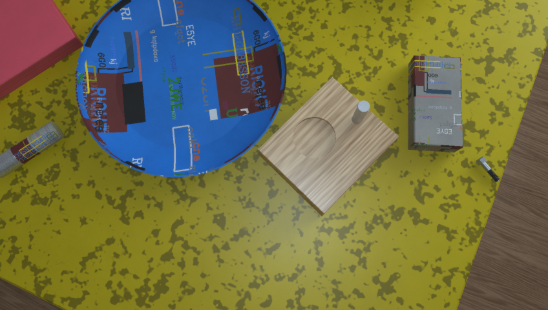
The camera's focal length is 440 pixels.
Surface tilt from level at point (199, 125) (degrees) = 0°
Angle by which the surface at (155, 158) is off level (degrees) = 26°
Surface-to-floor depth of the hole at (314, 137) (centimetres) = 0.3 cm
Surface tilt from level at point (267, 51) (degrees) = 28°
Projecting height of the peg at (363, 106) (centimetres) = 3.5 cm
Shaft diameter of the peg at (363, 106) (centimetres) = 0.9 cm
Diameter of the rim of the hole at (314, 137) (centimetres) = 3.7 cm
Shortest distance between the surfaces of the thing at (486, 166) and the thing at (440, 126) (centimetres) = 1.9 cm
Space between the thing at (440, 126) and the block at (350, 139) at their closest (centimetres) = 1.4 cm
